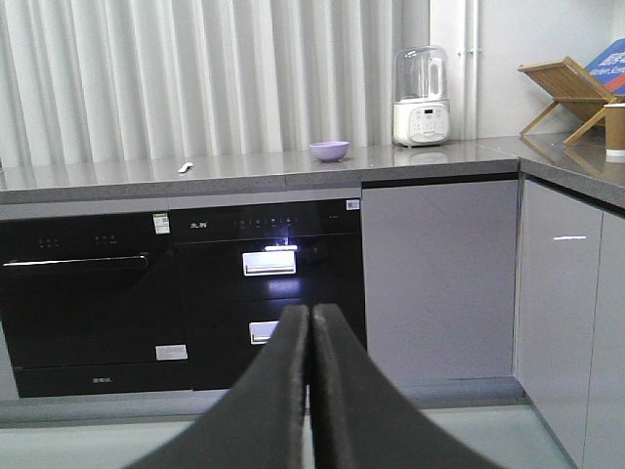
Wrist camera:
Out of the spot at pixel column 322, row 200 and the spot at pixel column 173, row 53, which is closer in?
the spot at pixel column 322, row 200

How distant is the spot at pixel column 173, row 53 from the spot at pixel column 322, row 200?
about 0.98 m

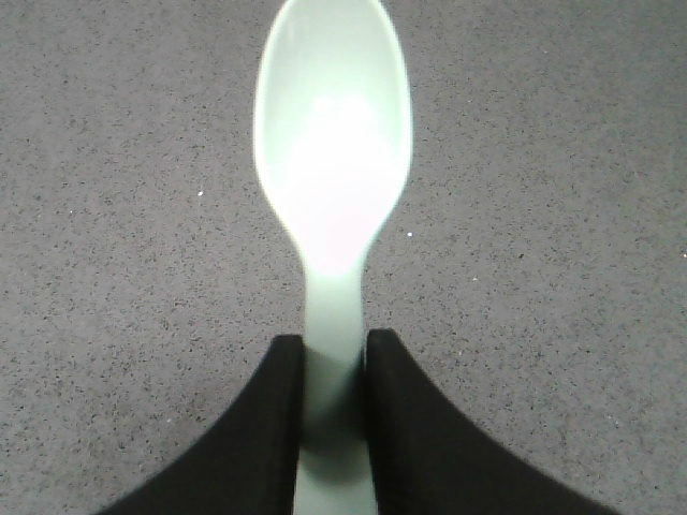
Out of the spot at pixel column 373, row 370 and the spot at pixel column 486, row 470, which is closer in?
the spot at pixel column 486, row 470

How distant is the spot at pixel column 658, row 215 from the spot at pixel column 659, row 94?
about 0.17 m

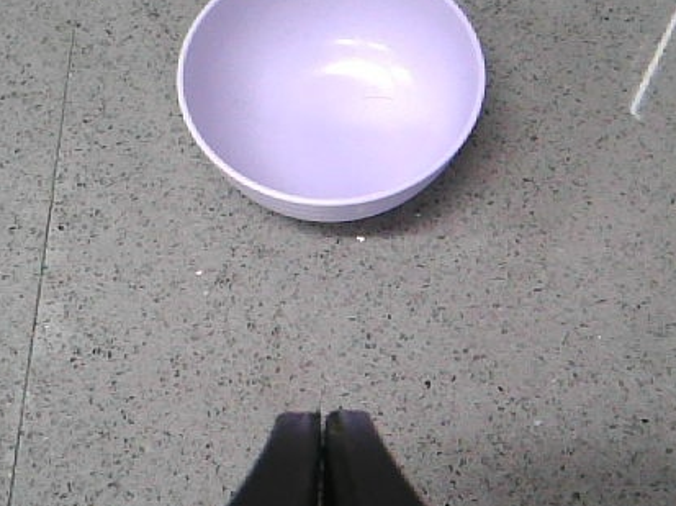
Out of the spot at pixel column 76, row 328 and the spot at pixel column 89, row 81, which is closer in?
the spot at pixel column 76, row 328

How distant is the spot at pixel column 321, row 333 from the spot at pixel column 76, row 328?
about 0.11 m

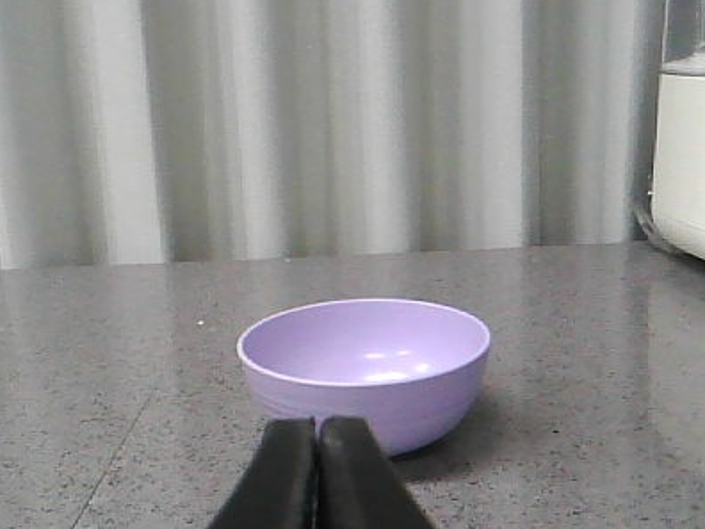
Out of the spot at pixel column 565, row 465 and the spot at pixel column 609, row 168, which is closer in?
the spot at pixel column 565, row 465

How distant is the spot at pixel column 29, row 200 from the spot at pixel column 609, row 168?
about 0.58 m

